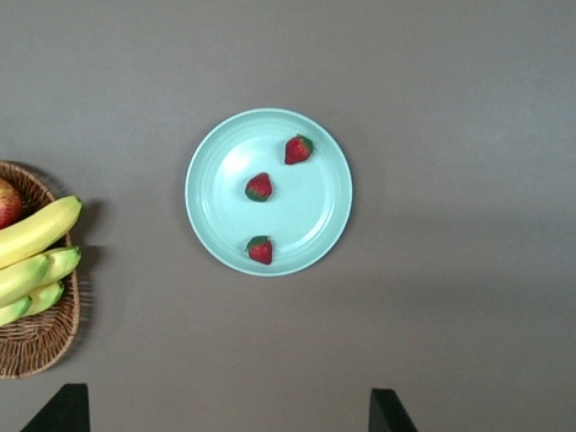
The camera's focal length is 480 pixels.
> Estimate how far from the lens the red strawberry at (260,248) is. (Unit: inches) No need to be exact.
23in
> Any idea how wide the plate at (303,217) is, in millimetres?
198mm
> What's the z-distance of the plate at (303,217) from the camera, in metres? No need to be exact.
0.59m
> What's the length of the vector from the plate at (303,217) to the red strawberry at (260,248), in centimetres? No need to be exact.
7cm
